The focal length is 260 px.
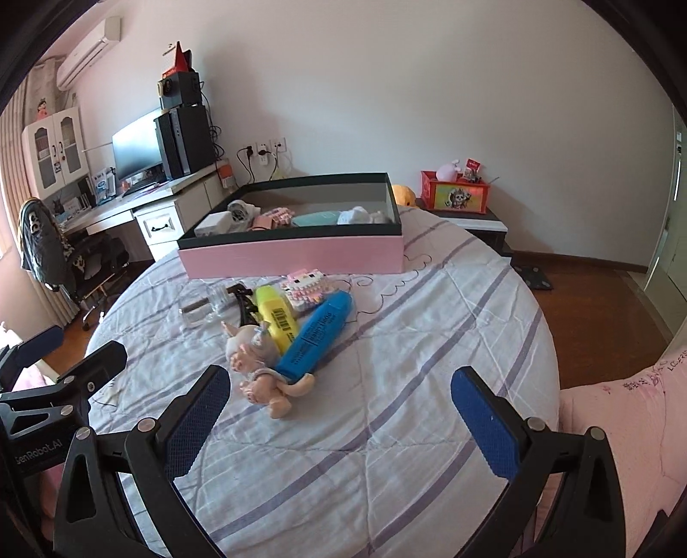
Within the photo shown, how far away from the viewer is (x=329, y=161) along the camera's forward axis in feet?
4.26

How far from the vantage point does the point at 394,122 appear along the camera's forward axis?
3.714 feet

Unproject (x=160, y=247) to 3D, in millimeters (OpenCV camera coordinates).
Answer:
(-882, -233, 1088)

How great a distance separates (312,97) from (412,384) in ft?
4.65

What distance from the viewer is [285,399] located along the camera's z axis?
0.17 metres

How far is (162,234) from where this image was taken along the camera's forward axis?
3.409 ft

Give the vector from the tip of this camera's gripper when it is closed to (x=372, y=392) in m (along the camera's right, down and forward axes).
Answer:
(0.023, 0.033, 0.046)

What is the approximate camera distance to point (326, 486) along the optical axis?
0.408ft

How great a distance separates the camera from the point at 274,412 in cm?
15.7

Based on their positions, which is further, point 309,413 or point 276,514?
point 309,413

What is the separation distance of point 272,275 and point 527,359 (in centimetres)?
28.1

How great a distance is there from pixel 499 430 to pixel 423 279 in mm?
218

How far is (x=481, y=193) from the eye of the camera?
1.11m

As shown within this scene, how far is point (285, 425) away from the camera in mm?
161

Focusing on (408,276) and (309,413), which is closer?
(309,413)

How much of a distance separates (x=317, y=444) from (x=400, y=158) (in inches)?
55.76

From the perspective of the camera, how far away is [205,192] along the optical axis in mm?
1147

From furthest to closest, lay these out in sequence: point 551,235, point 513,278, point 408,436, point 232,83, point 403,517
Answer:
point 551,235 → point 232,83 → point 513,278 → point 408,436 → point 403,517

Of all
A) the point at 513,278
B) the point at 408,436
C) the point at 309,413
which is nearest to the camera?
the point at 408,436

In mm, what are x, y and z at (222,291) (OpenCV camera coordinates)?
(-121, -3, 257)

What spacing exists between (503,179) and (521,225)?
35.1cm

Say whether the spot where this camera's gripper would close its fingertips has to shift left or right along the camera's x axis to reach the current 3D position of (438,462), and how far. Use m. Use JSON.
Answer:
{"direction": "right", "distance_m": 0.059}

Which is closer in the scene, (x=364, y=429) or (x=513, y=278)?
(x=364, y=429)

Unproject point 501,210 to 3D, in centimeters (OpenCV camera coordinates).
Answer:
(99.7, -51.5, 133.9)

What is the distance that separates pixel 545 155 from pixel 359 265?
165.6cm

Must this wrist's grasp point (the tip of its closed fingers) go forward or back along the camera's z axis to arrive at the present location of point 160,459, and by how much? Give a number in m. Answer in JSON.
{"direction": "back", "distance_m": 0.077}

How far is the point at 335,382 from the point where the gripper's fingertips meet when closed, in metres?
0.06
